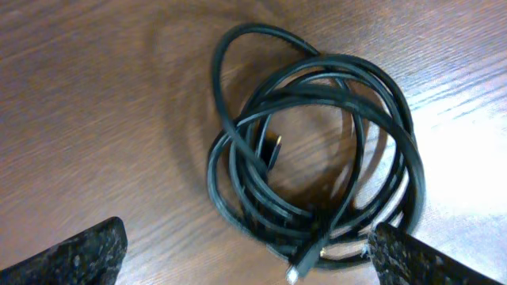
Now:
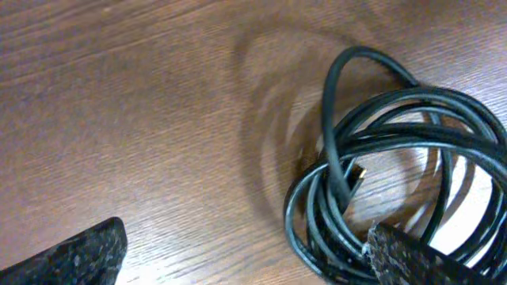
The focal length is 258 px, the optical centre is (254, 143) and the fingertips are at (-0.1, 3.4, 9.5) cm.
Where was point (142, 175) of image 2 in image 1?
[79, 166]
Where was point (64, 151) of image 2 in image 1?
[0, 152]
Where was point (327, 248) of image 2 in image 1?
[261, 216]
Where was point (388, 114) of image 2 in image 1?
[292, 83]
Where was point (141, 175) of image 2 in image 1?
[77, 166]
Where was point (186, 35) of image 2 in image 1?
[96, 30]
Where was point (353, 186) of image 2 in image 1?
[271, 152]
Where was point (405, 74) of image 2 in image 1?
[305, 45]
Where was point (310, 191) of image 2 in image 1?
[230, 162]
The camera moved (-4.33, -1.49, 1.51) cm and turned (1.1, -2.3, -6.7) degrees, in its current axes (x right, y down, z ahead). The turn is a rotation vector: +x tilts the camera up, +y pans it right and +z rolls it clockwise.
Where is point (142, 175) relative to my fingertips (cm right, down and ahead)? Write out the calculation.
Same point in image 1: (79, 166)
Lens distortion: small
Corrected for the turn = (79, 166) rotated by (-1.1, 2.3, 6.7) degrees = (92, 151)
Parallax in x = 92 − 142 = -50 px
Pixels from centre = 92 − 254 = -162 px
Depth = (focal length × move right − pixels from centre × move ahead) / parallax = (258 × (-4.33) − (-162) × 1.51) / (-50) = (-1117.14 − (-244.62)) / (-50) = -872.52 / (-50) = 17.5 cm
Right of the camera = (x − centre x) × depth / focal length = (142 − 254) × 17.5 / 258 = -7.6 cm
Down from the camera = (y − centre y) × depth / focal length = (175 − 143) × 17.5 / 258 = 2.2 cm
Offset = (right, down, depth) − fingertips = (-7.6, 2.2, 17.5) − (-0.1, 3.4, 9.5) = (-7.5, -1.2, 8.0) cm
Between the fingers? no
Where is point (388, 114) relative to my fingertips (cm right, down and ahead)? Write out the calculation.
Same point in image 1: (292, 83)
Lens distortion: small
Corrected for the turn = (292, 83) rotated by (-1.1, 2.3, 6.7) degrees = (309, 93)
Parallax in x = 309 − 388 = -79 px
Pixels from centre = 309 − 254 = 55 px
Depth = (focal length × move right − pixels from centre × move ahead) / parallax = (258 × (-4.33) − 55 × 1.51) / (-79) = (-1117.14 − 83.05) / (-79) = -1200.19 / (-79) = 15.2 cm
Right of the camera = (x − centre x) × depth / focal length = (388 − 254) × 15.2 / 258 = 7.9 cm
Down from the camera = (y − centre y) × depth / focal length = (114 − 143) × 15.2 / 258 = -1.7 cm
Offset = (right, down, depth) − fingertips = (7.9, -1.7, 15.2) − (-0.1, 3.4, 9.5) = (8.0, -5.1, 5.7) cm
Between the fingers? no
